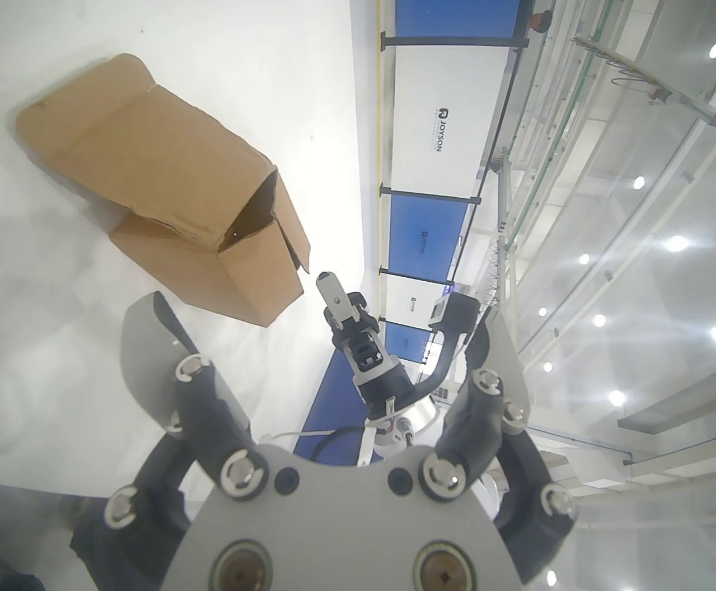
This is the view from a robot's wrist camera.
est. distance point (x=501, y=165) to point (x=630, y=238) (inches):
88
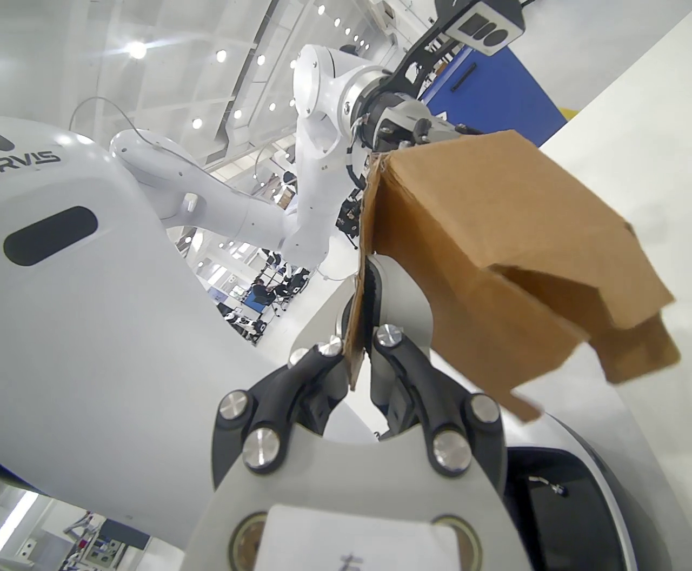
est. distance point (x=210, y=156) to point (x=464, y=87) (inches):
238
